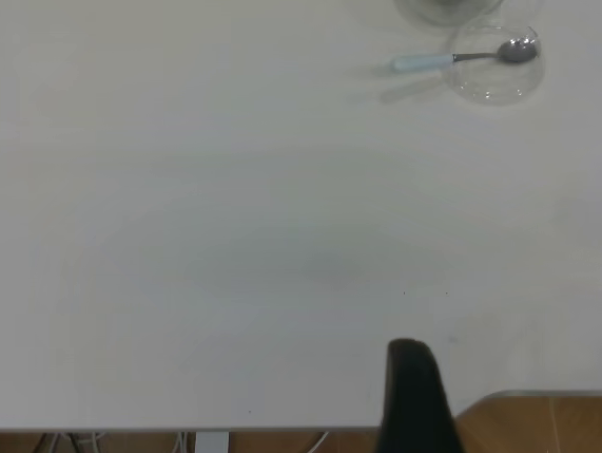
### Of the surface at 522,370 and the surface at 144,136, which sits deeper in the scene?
the surface at 144,136

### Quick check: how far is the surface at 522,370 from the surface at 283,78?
31.1 cm

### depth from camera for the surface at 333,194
51.8 cm

